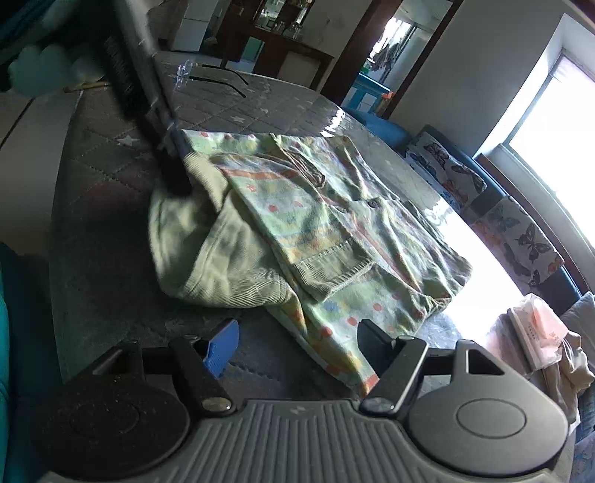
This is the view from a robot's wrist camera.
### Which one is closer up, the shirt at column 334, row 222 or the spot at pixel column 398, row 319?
the spot at pixel column 398, row 319

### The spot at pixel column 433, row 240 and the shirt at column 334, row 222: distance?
roughly 202 mm

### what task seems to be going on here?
Folding or arranging a garment

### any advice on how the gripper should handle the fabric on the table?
Pinch it gently by an edge and move slowly so it doesn't bunch up or snag.

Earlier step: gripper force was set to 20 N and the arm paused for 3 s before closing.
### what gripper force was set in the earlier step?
20 N

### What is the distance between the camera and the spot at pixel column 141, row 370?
Maybe 63 mm.

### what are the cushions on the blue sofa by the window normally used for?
They're for leaning on or resting against while sitting.

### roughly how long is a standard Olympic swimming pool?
50 metres

